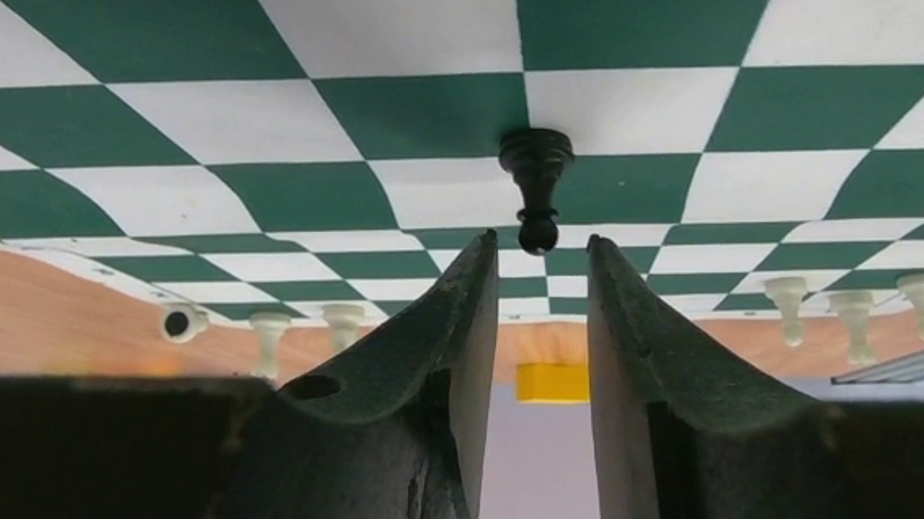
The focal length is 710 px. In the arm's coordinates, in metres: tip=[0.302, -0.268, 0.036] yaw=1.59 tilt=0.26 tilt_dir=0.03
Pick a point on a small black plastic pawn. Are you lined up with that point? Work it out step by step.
Small black plastic pawn: pixel (534, 149)
Spot straight below the gripper: (543, 160)
Gap right in the image ≈ -0.002 m
Gap up in the image ≈ 0.014 m
Image right, in the arm's axes = (cos(yaw), sin(yaw)) = (cos(1.59), sin(1.59)) = (-0.019, 1.000)
Image up, in the arm's axes = (-sin(yaw), cos(yaw)) = (-1.000, -0.019)
Move = gap right · image right + gap up · image up = -0.002 · (-0.019, 1.000) + 0.014 · (-1.000, -0.019) = (-0.014, -0.002) m
New position = tip + move = (0.302, -0.268) + (-0.014, -0.002) = (0.288, -0.270) m
Distance to move = √((-0.014)² + (-0.002)²) = 0.014 m
Lined up (within 0.02 m)? 0.014 < 0.02, so yes
